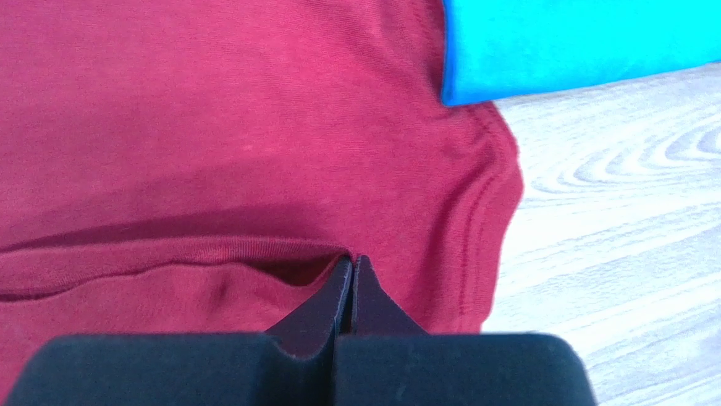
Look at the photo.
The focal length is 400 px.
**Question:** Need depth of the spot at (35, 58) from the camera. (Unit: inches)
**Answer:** 6.1 in

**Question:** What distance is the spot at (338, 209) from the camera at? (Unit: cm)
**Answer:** 18.9 cm

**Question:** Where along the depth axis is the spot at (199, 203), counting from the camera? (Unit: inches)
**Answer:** 6.9 in

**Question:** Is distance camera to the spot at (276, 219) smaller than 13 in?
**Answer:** yes

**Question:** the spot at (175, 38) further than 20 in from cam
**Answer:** no

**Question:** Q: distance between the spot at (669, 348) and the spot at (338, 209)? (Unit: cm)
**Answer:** 25.2 cm

